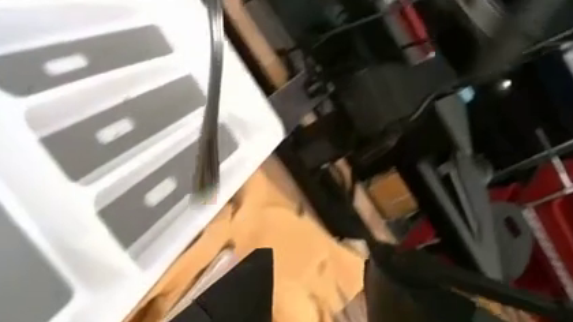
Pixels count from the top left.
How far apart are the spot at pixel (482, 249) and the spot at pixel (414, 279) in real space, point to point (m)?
0.933 m
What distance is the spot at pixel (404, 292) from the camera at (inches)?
3.0 in
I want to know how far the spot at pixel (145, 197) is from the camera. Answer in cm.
32.9 cm
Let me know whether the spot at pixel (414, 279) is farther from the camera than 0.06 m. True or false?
True
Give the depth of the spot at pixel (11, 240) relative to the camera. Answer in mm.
234 mm
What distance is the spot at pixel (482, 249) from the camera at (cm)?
92.2 cm
